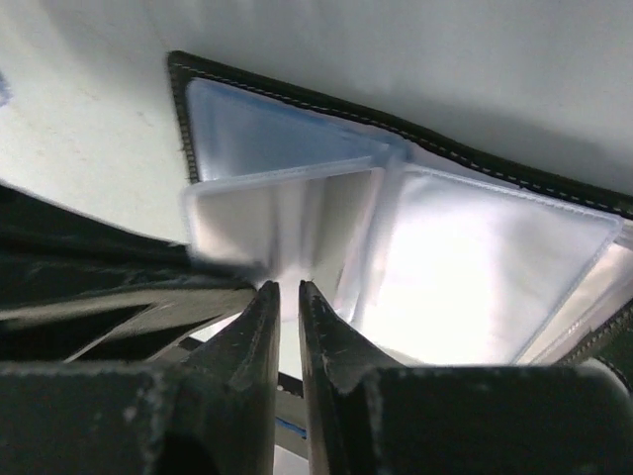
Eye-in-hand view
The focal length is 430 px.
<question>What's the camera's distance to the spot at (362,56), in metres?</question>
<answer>around 0.112 m</answer>
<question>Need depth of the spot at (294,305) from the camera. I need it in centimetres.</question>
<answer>around 15.7 cm</answer>
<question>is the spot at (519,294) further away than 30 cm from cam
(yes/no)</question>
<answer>no</answer>
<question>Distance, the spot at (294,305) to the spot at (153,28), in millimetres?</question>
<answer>around 106 mm</answer>
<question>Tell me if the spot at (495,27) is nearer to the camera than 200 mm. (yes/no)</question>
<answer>yes</answer>
